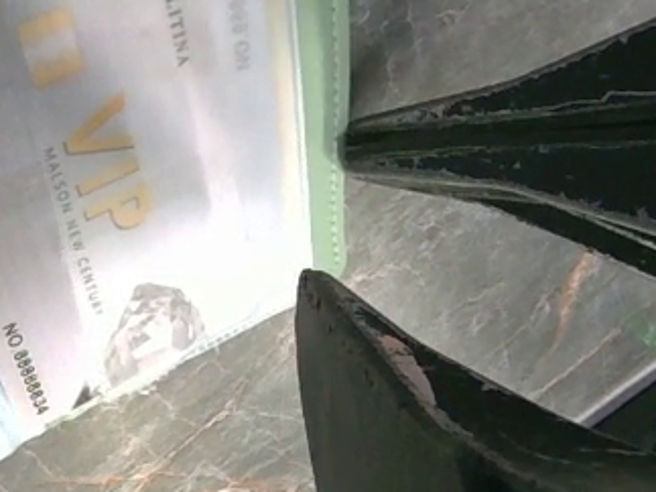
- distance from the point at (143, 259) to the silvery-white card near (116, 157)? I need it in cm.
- 2.4 cm
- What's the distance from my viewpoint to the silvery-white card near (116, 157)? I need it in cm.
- 14.9 cm
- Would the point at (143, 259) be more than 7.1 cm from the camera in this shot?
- yes
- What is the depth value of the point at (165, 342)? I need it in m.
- 0.181 m
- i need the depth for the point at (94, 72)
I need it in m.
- 0.139 m
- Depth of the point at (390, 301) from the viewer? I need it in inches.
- 9.3 in
